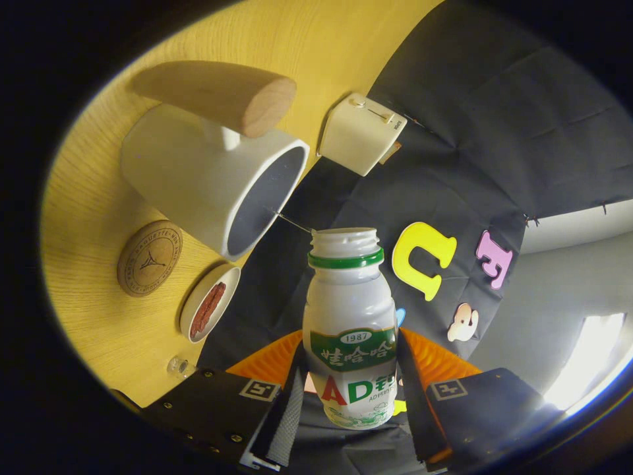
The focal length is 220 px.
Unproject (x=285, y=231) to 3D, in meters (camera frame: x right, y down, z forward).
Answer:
(-0.120, -0.028, 0.817)

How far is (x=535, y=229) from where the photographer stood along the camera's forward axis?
1.07 metres

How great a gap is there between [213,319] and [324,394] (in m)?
0.40

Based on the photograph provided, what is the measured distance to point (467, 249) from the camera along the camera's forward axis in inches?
37.28

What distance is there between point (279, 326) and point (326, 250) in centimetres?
77.2

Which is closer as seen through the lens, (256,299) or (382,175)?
(256,299)

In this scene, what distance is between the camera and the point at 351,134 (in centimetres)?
51.5

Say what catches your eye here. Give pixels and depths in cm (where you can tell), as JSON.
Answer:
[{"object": "cream toaster-like box", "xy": [362, 134], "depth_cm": 49.5}, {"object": "white cup", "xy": [213, 181], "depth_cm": 7.9}, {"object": "wooden table", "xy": [88, 218]}, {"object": "small white bottle", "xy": [350, 323], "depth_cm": 9.4}, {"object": "round cork coaster", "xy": [150, 258]}, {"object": "small white dish", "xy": [210, 311], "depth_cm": 38.2}]

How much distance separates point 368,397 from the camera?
0.09 metres

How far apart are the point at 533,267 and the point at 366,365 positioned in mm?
2174

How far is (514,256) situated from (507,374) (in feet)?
5.16

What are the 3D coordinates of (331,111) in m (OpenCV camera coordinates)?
(0.020, -0.364, 0.460)

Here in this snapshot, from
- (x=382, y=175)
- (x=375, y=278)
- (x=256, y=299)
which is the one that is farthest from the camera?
(x=382, y=175)

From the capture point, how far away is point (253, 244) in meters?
0.14

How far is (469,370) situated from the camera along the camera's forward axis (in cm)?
6.4

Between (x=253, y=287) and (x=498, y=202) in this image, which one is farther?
(x=498, y=202)

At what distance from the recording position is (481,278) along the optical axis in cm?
93.5

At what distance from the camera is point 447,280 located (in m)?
0.90
